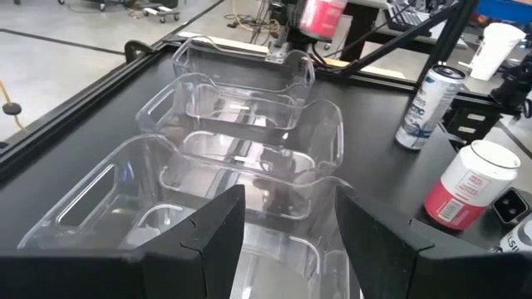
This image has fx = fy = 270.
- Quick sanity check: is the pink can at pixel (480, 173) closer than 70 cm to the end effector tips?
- Yes.
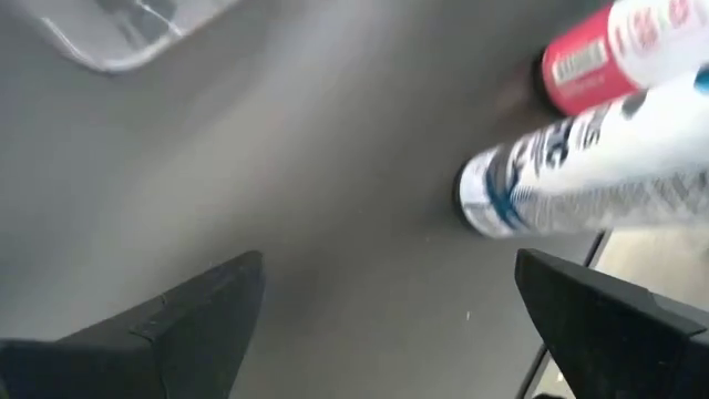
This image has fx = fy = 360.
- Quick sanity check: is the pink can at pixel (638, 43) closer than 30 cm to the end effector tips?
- Yes.
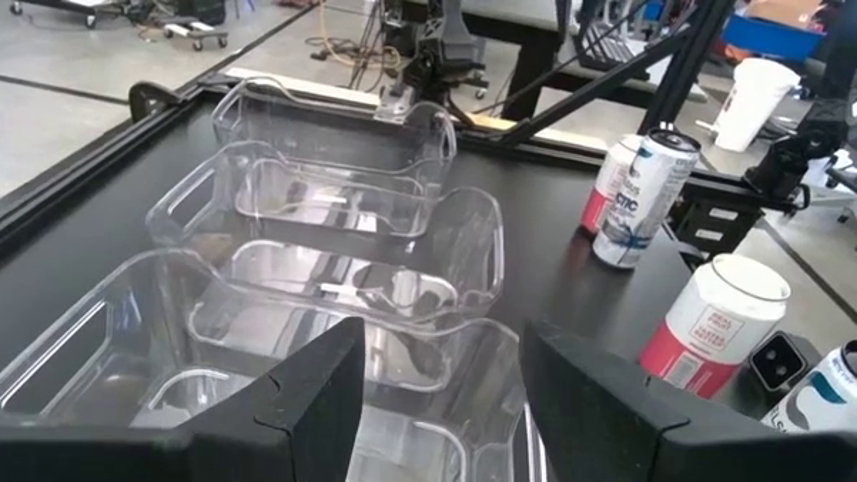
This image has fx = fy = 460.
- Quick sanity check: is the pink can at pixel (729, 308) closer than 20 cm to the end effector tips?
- No.
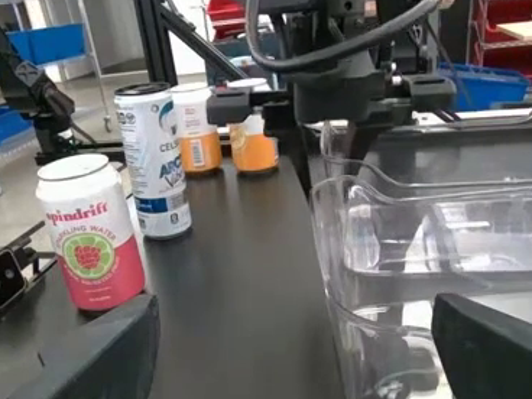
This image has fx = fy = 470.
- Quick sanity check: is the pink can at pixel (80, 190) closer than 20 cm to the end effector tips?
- No.
